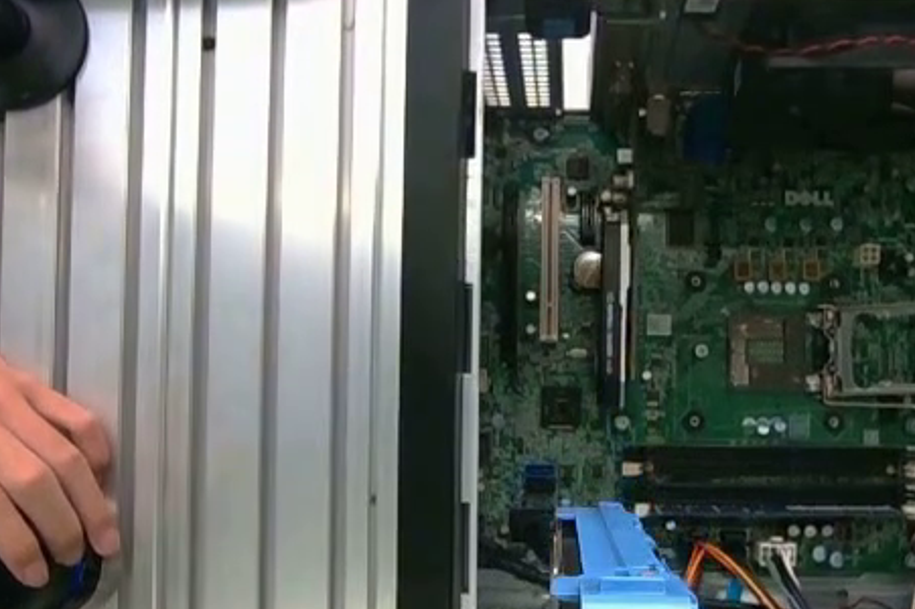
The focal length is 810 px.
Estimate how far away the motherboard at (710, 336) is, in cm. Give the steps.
Real size ≈ 20.1 cm
Edge pixels: (697, 539), (723, 162)
Apparent size = √((723 - 697)² + (539 - 162)²) = 378 px
Distance = focal length · real size / apparent size = 810 · 20.1 / 378 = 43.1 cm
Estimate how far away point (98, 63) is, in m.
0.46
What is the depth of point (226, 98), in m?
0.46
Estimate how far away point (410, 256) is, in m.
0.28
